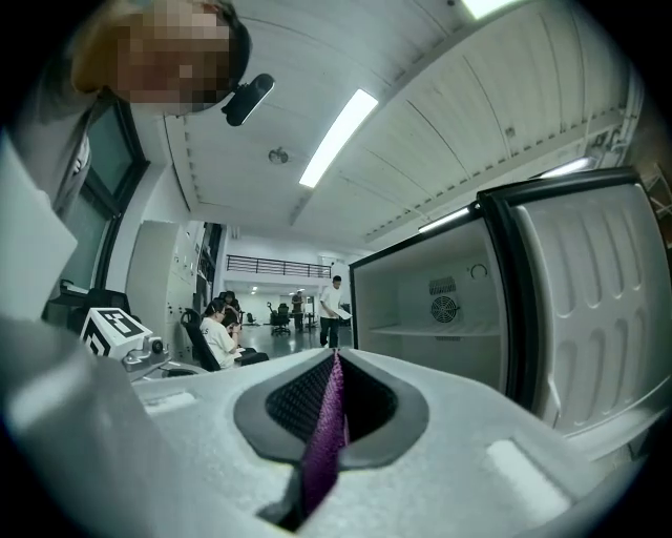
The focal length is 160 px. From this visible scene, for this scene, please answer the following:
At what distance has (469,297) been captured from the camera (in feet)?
1.221

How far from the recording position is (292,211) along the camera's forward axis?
280.1 cm

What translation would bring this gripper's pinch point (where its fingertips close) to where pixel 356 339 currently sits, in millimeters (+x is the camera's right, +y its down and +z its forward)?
(63, 161, 357)

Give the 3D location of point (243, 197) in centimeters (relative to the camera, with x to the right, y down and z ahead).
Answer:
(-157.0, -121.2, 224.6)

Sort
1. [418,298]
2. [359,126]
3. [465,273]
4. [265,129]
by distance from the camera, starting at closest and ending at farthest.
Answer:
[465,273] → [418,298] → [359,126] → [265,129]

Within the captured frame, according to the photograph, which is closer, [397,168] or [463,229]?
[463,229]

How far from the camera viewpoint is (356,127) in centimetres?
106.9

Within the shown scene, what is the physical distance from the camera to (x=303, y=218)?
119.17 inches

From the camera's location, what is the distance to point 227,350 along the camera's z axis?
1199 mm

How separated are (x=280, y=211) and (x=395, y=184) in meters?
2.054

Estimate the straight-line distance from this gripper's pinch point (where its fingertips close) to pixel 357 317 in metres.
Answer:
0.389

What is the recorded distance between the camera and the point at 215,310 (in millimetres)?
1353

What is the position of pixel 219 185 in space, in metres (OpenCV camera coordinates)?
(-1.789, -1.286, 1.897)

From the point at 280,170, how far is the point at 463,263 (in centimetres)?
228.8

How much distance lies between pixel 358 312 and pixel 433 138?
2208 millimetres

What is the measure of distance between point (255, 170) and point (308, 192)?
0.853m

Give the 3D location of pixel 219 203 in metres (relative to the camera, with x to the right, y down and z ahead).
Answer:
(-2.069, -1.175, 2.271)

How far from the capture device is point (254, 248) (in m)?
3.714

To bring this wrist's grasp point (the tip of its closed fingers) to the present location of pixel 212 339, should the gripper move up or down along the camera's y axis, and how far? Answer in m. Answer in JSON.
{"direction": "down", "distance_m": 0.568}

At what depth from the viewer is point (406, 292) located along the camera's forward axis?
562mm

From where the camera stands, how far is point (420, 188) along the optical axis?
7.529 ft

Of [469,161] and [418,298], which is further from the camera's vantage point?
[469,161]

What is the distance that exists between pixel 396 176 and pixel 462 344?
7.804ft

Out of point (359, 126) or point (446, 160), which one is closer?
point (359, 126)

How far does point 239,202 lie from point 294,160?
131.9cm

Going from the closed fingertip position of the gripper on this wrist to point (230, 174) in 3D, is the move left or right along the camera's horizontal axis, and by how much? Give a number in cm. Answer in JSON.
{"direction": "left", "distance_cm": 150.3}

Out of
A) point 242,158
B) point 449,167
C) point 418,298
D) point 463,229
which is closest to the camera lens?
point 463,229
